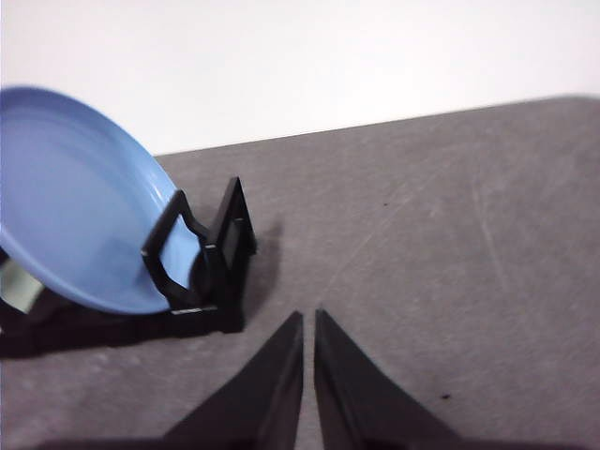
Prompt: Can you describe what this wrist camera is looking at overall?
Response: A light blue plate leans in a black rack on the left side of a worn, dark grey surface, with a bright, blank background beyond it. The dark tips of the gripper reach in from the bottom edge, and the surface ahead of them is mostly empty apart from a few scratches and dark specks.

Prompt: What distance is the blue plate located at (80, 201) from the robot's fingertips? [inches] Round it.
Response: 11 inches

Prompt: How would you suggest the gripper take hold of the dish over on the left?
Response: Pinch its exposed rim gently.

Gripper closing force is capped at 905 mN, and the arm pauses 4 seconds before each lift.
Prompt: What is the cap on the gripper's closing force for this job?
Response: 905 mN

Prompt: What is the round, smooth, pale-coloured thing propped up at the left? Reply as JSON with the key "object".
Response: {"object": "plate"}

